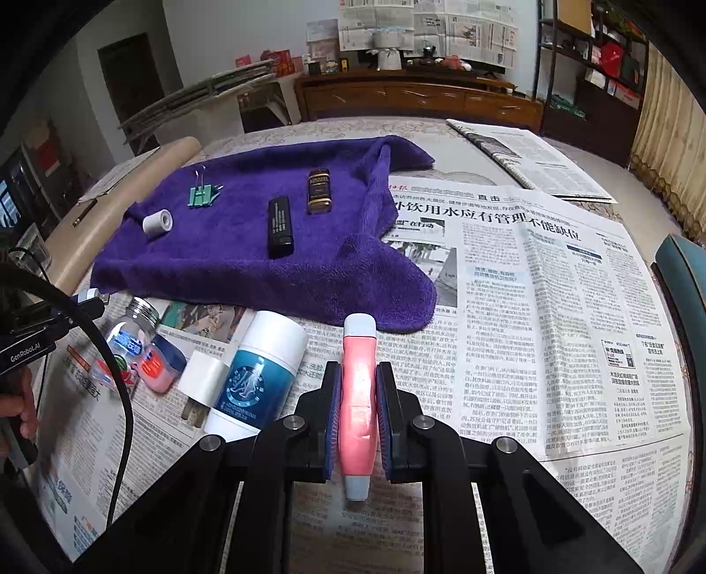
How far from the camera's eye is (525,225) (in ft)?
0.693

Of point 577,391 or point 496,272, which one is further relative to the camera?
point 496,272

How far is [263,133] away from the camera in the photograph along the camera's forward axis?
46.9cm

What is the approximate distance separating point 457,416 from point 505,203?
21.7cm

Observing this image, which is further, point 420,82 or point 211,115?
point 420,82

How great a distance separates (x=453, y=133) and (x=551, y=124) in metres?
1.947

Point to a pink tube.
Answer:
[358, 397]

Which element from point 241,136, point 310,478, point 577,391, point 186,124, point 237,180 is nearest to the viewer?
point 310,478

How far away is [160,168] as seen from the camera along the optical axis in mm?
394

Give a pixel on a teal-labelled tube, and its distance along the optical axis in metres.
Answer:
(256, 375), 0.123 metres

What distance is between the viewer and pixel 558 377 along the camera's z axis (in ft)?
0.437

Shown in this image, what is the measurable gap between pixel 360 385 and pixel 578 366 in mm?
149

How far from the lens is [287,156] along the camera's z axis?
0.972 feet

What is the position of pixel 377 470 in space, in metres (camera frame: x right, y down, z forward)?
(0.010, 0.087, 0.121)

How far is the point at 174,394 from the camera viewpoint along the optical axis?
0.153m

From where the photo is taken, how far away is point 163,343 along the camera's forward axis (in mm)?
155

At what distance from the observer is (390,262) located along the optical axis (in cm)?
16.4

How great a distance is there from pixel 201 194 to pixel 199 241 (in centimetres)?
8.9

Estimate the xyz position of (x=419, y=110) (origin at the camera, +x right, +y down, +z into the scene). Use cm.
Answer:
(43.7, -136.3, 155.2)
